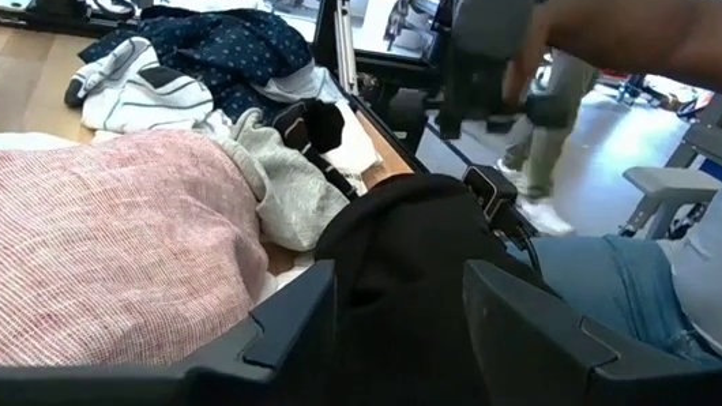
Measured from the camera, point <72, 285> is 129 mm away.
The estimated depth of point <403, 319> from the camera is 214 mm.
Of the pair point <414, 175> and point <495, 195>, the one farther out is point <495, 195>.
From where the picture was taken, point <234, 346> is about 65 mm away.
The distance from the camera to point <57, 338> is 119 mm.
